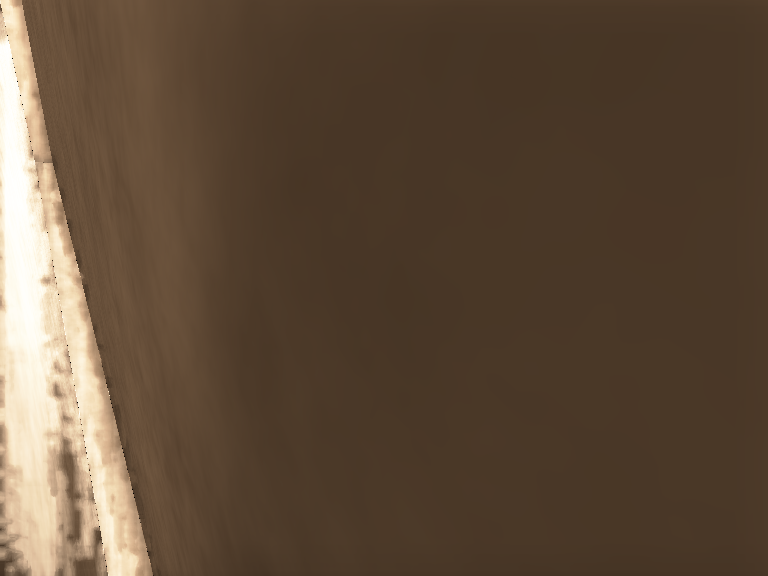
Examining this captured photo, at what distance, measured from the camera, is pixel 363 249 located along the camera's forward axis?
0.094 meters

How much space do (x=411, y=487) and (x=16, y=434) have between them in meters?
0.315

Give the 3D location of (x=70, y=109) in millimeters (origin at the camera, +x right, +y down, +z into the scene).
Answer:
(-603, -344, 735)

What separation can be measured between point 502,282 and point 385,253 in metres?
0.031

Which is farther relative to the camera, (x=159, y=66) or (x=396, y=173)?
(x=159, y=66)

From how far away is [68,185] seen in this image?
135.6cm

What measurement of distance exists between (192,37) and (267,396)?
0.155 metres

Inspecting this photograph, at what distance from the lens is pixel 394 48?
0.076 metres

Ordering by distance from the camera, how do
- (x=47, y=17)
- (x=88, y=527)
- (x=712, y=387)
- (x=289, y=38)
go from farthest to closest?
(x=47, y=17)
(x=88, y=527)
(x=289, y=38)
(x=712, y=387)

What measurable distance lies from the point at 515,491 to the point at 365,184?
7.1 centimetres

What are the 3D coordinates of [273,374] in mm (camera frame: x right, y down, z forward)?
(-44, 34, 152)

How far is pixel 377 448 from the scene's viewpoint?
10.3 cm

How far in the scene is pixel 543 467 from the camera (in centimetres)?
6.5

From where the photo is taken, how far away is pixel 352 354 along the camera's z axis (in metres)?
0.105

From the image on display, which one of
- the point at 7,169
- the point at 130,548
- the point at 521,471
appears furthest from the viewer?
the point at 130,548

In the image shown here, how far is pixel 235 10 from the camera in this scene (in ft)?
0.416

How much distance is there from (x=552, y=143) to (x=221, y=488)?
28.5 cm

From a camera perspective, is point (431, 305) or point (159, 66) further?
point (159, 66)

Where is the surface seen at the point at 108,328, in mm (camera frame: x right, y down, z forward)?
(-652, 96, 904)

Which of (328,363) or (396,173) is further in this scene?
(328,363)

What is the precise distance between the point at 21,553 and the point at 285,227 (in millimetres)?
255

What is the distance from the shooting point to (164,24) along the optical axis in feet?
0.621

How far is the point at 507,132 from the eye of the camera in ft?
0.198
